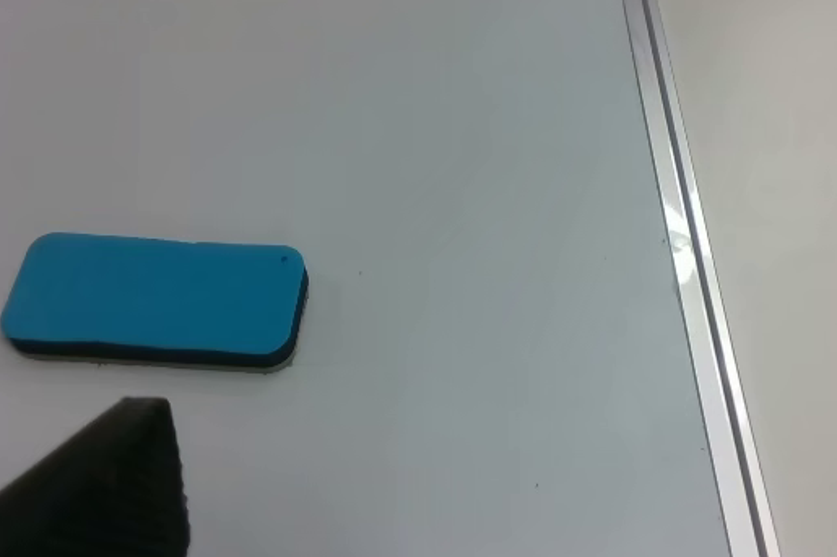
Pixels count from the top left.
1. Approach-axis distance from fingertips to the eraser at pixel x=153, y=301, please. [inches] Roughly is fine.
10
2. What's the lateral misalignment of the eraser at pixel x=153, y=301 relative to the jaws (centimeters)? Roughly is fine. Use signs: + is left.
14
